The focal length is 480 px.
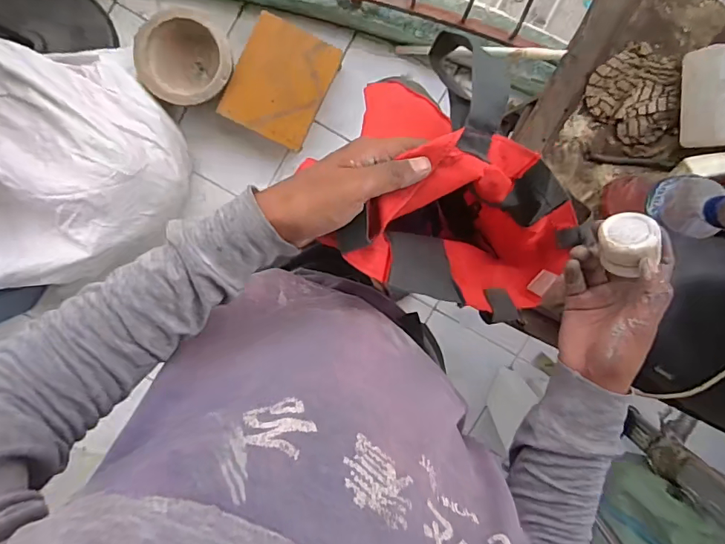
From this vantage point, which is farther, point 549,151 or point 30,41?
point 30,41

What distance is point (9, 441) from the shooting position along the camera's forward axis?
0.266m

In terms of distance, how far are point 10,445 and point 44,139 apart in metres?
1.067

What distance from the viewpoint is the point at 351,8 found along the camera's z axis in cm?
116.9

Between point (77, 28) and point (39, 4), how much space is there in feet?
0.483

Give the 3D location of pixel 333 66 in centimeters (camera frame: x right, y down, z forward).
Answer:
(-7.1, -53.5, 119.7)

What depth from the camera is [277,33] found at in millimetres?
1163

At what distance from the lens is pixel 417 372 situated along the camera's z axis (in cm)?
39.8

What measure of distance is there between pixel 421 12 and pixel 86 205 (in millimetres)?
902

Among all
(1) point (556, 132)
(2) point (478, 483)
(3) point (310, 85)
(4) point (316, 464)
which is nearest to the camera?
(4) point (316, 464)

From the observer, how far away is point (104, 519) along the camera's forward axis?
0.171 metres

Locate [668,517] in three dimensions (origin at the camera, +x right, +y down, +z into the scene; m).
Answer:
(0.757, 0.599, 1.159)

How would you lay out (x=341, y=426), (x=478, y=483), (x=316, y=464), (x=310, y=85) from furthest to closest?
(x=310, y=85)
(x=478, y=483)
(x=341, y=426)
(x=316, y=464)

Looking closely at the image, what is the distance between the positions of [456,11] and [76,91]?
3.049 feet

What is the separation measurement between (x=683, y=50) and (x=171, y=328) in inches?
27.65

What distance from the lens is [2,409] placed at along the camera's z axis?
29.0 centimetres

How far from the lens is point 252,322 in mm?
429

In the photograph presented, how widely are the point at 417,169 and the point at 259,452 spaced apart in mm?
207

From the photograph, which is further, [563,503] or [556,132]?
[556,132]

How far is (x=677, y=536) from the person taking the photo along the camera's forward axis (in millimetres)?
1160

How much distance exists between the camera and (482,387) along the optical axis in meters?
1.424

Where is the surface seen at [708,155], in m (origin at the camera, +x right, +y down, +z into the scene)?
(0.461, -0.154, 0.576)

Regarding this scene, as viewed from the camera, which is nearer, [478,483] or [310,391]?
[310,391]
